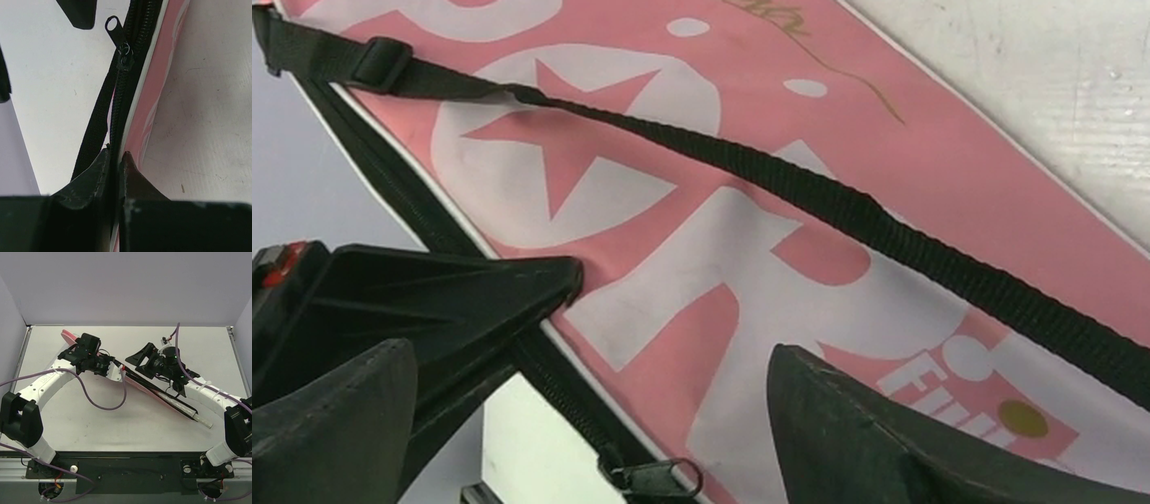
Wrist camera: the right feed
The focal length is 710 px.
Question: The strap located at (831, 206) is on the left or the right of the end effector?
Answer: right

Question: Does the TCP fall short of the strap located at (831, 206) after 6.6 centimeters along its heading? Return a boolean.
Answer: true

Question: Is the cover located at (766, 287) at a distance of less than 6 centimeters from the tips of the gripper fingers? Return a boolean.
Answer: false

